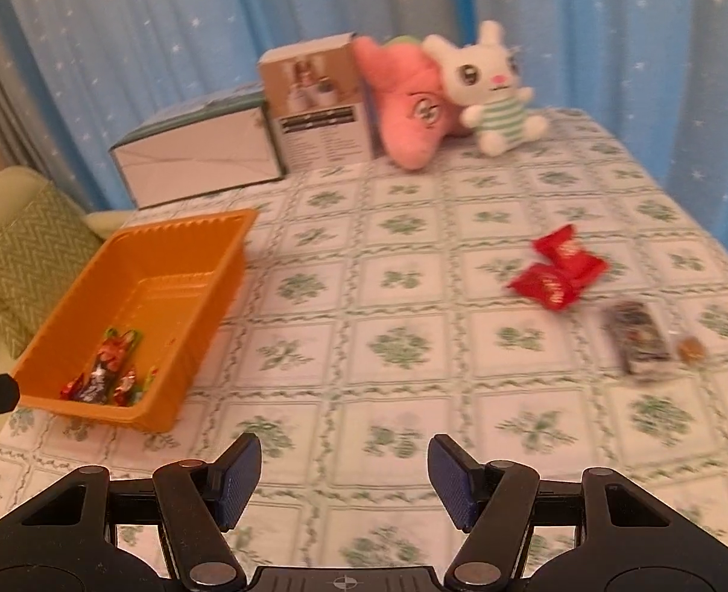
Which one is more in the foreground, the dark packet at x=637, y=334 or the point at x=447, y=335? dark packet at x=637, y=334
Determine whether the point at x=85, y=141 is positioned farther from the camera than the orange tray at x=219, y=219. yes
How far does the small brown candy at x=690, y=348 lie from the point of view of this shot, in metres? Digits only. 0.295
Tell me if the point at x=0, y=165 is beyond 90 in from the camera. no
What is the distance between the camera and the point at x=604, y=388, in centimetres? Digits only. 30.0
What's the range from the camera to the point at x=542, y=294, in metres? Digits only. 0.366
